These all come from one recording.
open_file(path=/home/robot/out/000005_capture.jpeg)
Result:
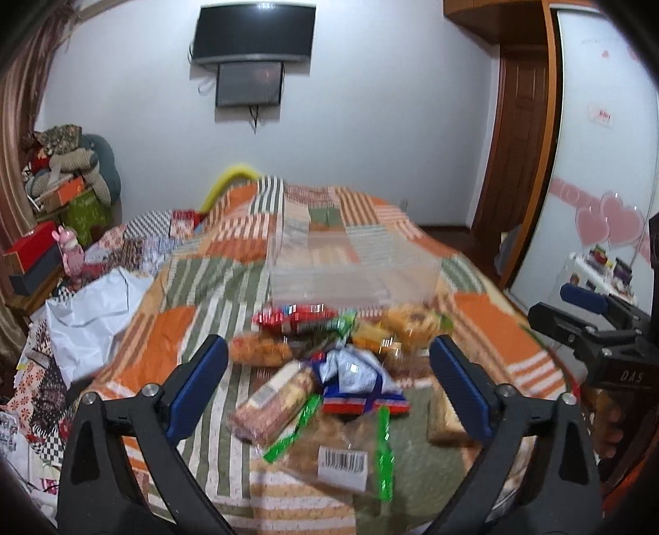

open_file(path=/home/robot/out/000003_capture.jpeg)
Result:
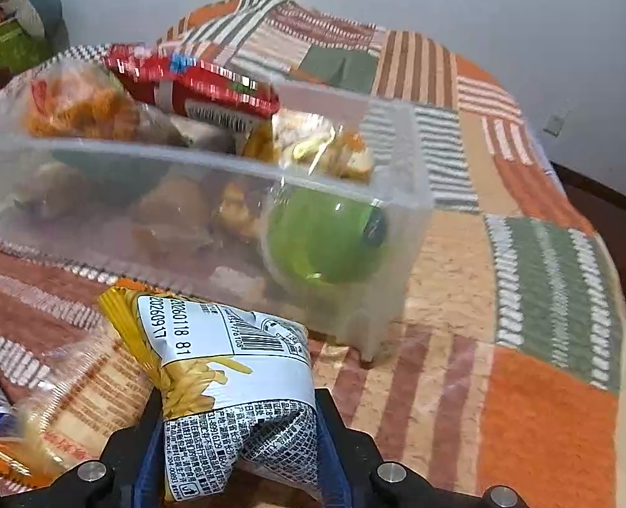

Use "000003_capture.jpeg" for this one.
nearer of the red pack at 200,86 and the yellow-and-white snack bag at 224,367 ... The yellow-and-white snack bag
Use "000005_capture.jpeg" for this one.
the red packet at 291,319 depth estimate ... 26 cm
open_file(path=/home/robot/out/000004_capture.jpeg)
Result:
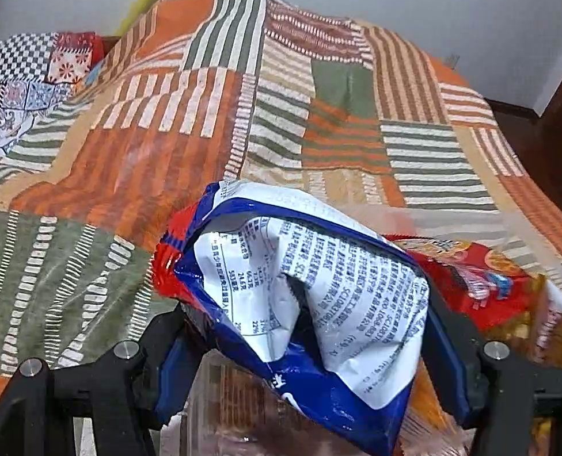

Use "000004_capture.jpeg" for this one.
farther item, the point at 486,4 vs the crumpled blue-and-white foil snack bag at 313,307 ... The point at 486,4
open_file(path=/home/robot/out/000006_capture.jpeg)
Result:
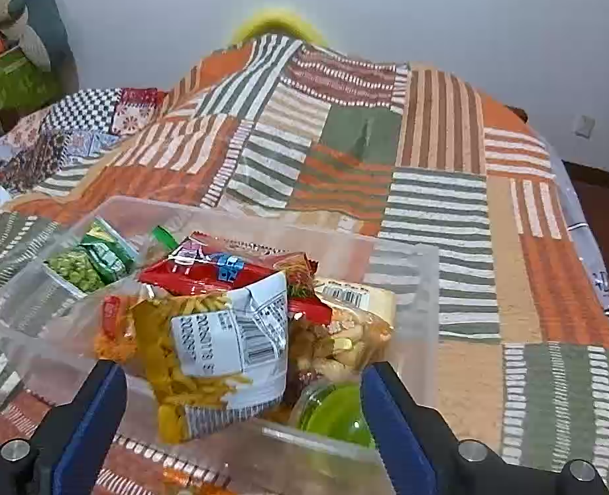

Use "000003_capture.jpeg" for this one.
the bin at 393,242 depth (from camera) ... 13 cm
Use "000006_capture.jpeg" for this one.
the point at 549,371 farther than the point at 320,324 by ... 4 cm
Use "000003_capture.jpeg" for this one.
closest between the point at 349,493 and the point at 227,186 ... The point at 349,493
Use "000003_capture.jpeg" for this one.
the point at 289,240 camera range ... 14 cm
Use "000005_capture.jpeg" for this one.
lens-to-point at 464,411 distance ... 7 cm
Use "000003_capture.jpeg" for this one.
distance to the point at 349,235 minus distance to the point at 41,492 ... 8 cm
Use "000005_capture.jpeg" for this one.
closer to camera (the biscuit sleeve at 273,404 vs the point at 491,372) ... The biscuit sleeve at 273,404
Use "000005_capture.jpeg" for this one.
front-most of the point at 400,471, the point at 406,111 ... The point at 400,471
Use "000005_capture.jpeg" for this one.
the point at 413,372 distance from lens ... 26 cm
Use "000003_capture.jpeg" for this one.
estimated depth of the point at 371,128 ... 25 cm
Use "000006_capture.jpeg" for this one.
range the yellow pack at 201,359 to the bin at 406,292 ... 18 cm
